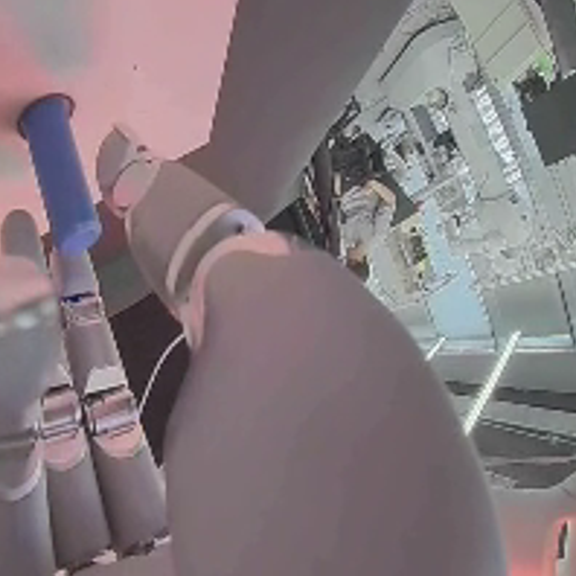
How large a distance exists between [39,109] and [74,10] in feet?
0.105

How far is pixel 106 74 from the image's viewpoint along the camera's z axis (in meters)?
0.129

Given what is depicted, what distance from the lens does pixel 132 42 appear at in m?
0.125

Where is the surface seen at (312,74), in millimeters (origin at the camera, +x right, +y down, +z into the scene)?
(21, -118, 264)

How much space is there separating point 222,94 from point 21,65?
0.408 ft

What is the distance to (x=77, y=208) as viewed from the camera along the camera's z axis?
114 millimetres

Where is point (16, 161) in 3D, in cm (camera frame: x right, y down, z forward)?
(-10.6, -4.3, 12.9)

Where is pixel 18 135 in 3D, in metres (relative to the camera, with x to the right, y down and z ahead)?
(-0.095, -0.048, 0.117)

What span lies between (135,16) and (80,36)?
0.020 m

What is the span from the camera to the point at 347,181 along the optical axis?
9.123 ft

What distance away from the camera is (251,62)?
200 mm

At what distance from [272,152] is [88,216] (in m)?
0.264

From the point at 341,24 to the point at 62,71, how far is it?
16.9cm

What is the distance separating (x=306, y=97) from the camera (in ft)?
0.968

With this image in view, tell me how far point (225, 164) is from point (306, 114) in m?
0.079

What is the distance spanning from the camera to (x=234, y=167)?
32.9 cm

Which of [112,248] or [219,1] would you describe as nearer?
[219,1]

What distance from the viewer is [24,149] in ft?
0.417

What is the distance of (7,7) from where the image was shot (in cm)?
7.6
